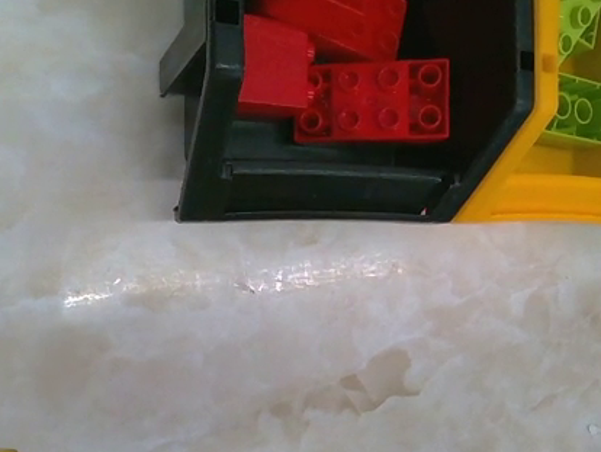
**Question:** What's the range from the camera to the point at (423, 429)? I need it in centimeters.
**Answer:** Looking through the camera, the point at (423, 429) is about 28.1 cm away.

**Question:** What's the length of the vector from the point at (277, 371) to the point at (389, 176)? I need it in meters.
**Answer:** The actual distance between the point at (277, 371) and the point at (389, 176) is close to 0.098 m.

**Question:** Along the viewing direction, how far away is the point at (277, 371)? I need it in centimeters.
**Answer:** The distance between the lens and the point at (277, 371) is 25.0 cm.

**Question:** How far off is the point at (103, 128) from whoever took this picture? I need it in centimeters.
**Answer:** In this image, the depth of the point at (103, 128) is roughly 22.4 cm.

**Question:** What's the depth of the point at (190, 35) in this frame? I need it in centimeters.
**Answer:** In this image, the depth of the point at (190, 35) is roughly 18.3 cm.

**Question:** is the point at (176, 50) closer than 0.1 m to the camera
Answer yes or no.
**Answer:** no

